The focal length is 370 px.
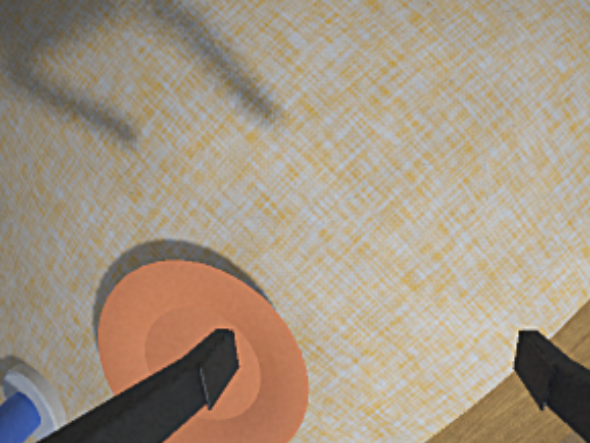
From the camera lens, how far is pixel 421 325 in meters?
0.234

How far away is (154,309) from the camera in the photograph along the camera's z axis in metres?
0.257

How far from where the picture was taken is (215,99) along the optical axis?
0.783ft

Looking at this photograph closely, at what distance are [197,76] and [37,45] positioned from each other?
0.612ft

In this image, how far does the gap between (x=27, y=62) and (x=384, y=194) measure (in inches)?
13.54

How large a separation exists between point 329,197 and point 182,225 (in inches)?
4.13

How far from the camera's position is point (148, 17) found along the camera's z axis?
0.788ft

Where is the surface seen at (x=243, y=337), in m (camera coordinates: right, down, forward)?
(-0.038, 0.081, 0.251)

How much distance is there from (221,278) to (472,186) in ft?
0.571

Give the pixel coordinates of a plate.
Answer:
(174, 323)

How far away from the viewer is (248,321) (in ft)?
0.794

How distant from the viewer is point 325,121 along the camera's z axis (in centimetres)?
22.9

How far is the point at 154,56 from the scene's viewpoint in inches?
9.54

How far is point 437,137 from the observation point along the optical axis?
0.716ft

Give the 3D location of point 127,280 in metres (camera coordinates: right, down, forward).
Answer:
(-0.122, 0.038, 0.245)
